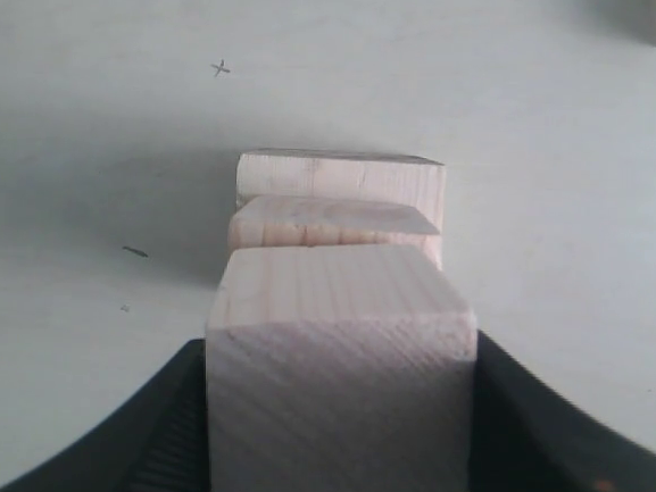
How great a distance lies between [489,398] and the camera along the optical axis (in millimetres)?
93

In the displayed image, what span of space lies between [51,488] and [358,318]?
0.169 ft

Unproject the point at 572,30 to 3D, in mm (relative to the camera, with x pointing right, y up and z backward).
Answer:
(119, 105, -271)

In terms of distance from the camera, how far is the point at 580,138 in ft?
0.92

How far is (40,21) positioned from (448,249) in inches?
9.34

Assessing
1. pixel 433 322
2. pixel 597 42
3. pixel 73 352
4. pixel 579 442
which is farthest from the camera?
pixel 73 352

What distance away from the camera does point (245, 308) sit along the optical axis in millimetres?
104

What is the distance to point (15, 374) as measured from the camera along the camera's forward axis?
0.32 meters

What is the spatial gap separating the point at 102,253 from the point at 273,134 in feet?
0.37

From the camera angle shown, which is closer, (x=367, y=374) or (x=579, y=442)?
(x=579, y=442)

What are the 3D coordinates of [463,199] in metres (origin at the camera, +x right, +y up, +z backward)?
(0.070, 0.024, -0.289)

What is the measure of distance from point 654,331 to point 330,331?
0.876ft

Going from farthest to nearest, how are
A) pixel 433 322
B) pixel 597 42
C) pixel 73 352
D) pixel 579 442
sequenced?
pixel 73 352 > pixel 597 42 > pixel 433 322 > pixel 579 442

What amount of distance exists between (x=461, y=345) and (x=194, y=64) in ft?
0.75

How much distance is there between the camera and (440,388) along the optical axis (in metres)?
0.10

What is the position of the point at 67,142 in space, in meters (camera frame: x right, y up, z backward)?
(-0.135, 0.054, -0.289)

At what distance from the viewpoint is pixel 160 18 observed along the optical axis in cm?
27.5

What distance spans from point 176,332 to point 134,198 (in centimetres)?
7.6

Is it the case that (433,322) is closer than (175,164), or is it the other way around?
(433,322)

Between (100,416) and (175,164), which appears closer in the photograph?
(175,164)

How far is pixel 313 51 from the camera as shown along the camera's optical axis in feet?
0.91

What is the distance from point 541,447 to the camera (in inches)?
2.93

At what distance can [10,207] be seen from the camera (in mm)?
297
